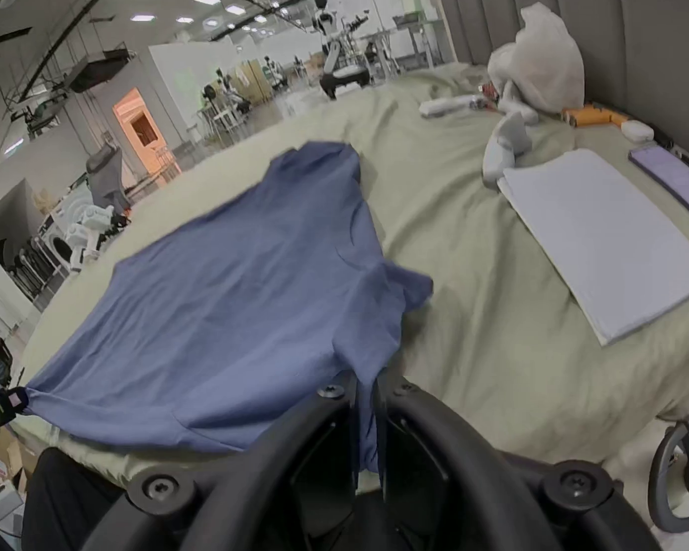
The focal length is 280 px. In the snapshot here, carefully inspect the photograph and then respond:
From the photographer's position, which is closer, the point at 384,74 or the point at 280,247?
the point at 280,247

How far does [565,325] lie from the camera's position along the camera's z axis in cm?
15.5

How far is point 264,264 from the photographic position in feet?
1.097

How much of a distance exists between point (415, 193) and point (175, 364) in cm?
33.9

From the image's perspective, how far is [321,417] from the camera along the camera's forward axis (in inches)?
3.01

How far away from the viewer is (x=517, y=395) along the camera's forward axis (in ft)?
0.468

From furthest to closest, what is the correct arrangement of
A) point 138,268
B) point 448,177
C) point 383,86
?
point 383,86 → point 138,268 → point 448,177

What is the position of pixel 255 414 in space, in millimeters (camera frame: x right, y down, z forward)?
(-62, 96, 175)

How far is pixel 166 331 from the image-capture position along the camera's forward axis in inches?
12.60

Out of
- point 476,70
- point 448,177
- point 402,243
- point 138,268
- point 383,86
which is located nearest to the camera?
point 402,243

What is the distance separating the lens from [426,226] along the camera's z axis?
27.8 cm

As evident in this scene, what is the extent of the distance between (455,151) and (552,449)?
378mm

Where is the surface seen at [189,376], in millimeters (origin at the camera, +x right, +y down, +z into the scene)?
(-158, 104, 252)

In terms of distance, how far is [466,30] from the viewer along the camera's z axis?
621mm

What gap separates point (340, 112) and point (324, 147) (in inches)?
15.38

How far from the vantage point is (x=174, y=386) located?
9.73 inches

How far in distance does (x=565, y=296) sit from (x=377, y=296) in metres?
0.144

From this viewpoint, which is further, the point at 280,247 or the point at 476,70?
the point at 476,70

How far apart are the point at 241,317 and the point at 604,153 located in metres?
0.498

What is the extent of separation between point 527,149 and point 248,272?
0.397 metres

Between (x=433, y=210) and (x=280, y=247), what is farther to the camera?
(x=280, y=247)

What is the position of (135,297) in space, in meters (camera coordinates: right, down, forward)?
(-0.378, 0.048, 0.424)

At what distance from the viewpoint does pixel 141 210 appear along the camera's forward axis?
37.98 inches
